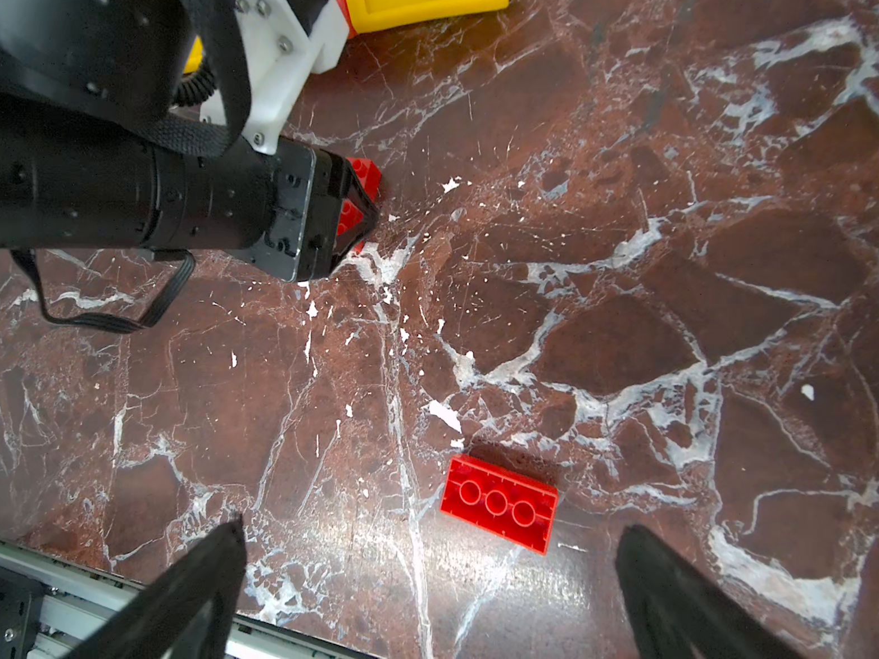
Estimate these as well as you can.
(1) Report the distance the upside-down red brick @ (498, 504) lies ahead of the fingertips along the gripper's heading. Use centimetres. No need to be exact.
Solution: 9
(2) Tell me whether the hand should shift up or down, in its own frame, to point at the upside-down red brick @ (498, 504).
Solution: down
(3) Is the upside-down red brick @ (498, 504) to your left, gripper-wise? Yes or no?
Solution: No
